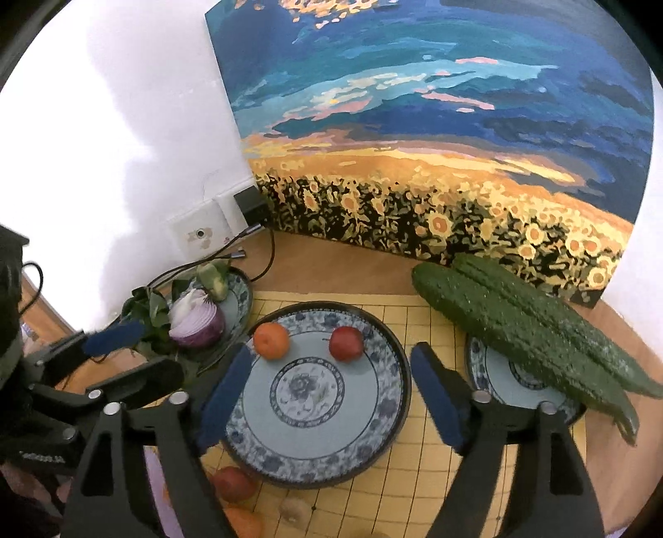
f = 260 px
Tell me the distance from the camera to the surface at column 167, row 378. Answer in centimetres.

9.7 cm

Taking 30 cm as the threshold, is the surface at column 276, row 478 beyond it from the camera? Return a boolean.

False

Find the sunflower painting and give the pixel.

column 435, row 137

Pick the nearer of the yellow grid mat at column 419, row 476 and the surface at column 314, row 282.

The yellow grid mat at column 419, row 476

